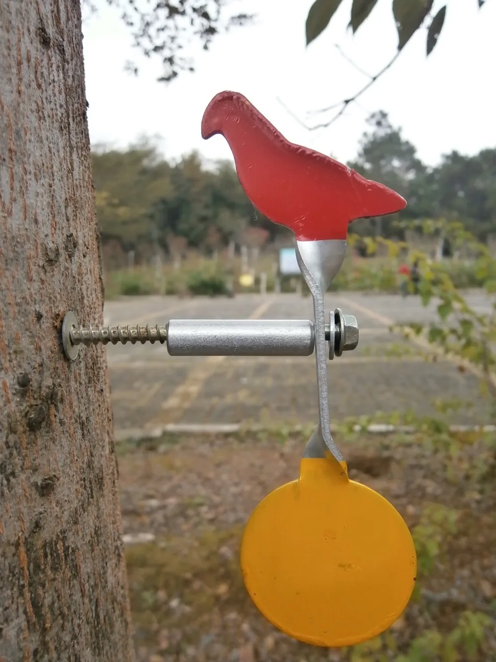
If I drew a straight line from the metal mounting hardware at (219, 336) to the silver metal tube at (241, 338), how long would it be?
0.7 centimeters
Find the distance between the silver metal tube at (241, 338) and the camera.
22.7 centimeters
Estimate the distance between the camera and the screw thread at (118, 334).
23.1 centimeters
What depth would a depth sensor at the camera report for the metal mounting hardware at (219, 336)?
22.7 centimeters
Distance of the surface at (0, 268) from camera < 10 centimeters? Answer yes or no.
no
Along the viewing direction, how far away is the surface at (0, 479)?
20.0 centimeters
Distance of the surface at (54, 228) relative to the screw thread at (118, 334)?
4.1 centimeters
